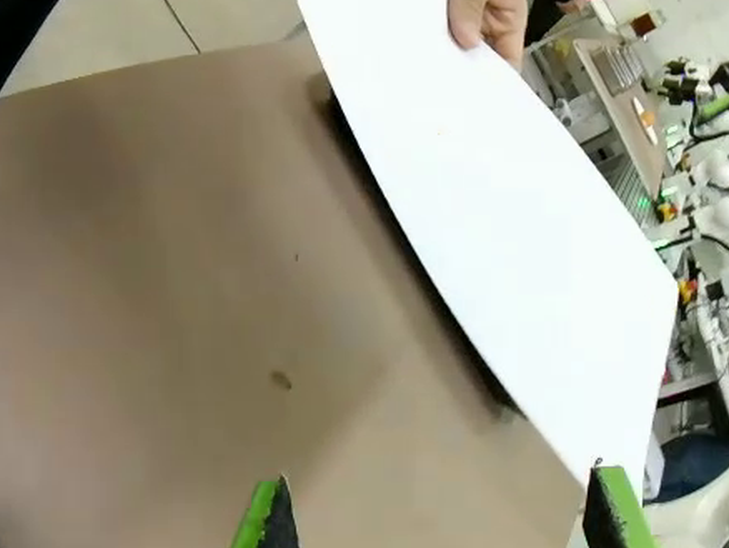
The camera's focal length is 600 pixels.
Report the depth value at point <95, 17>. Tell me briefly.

Somewhere near 1465 mm.

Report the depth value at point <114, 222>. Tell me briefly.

Somewhere near 341 mm.

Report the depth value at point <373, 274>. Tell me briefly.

Somewhere near 513 mm.

